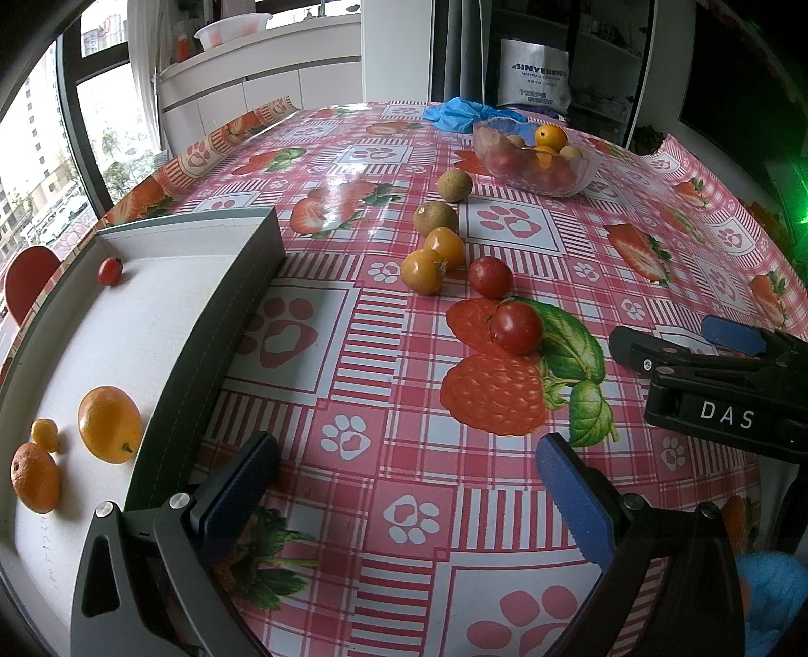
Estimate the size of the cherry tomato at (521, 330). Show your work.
Physical span ~ 2.4 cm
Endpoints: (493, 313), (540, 342)
Span in pixels = sqrt((540 - 493)**2 + (342 - 313)**2) = 55 px
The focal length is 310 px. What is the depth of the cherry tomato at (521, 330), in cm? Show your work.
Distance = focal length * physical span / span in pixels = 310 * 2.4 / 55 = 13.5 cm
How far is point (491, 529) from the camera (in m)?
0.095
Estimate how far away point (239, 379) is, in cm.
12.9
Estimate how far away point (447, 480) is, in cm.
10.7
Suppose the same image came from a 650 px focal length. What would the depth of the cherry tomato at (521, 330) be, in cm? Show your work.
Distance = focal length * physical span / span in pixels = 650 * 2.4 / 55 = 28.4 cm
